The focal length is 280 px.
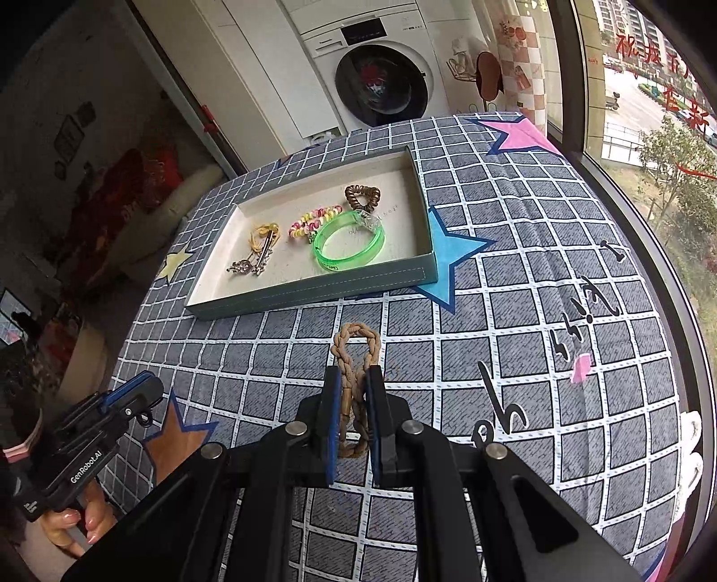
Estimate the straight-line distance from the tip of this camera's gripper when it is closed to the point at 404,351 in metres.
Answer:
0.088

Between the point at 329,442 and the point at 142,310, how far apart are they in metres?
0.540

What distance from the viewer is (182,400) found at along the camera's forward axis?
264 millimetres

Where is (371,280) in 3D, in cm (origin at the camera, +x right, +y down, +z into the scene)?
(1.8, -2.2, 23.2)

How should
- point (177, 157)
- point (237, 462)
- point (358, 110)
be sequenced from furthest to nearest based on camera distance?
point (177, 157) > point (358, 110) > point (237, 462)

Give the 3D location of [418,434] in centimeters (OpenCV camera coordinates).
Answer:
(1.9, 3.6, 7.1)

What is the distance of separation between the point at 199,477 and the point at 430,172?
14.83 inches

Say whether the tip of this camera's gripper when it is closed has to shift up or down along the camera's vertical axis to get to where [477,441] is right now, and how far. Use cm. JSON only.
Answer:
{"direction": "down", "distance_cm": 5.2}

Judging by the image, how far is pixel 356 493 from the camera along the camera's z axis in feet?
0.523

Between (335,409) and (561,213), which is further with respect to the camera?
(561,213)

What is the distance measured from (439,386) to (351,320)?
0.316 ft

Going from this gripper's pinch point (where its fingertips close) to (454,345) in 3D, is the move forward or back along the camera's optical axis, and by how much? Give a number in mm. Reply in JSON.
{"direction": "forward", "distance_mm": 66}

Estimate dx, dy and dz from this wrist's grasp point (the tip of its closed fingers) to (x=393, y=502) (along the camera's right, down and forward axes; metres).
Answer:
(0.027, 0.095, 0.018)

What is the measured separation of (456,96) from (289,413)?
151.8 cm

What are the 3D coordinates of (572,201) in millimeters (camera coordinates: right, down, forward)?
(249, -117, 219)

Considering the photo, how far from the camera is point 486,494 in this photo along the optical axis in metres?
0.051

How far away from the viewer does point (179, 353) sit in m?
0.307

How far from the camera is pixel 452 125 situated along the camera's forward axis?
0.389 meters

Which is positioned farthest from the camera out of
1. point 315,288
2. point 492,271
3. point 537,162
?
point 537,162

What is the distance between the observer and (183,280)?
1.355 feet

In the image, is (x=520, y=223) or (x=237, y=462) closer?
(x=237, y=462)

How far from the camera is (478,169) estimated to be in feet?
0.963

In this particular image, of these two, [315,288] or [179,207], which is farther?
[179,207]

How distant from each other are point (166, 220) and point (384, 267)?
1.258 m

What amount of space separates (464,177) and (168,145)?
1867 mm

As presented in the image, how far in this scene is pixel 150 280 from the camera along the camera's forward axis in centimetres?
144.0

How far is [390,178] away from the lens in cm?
34.1
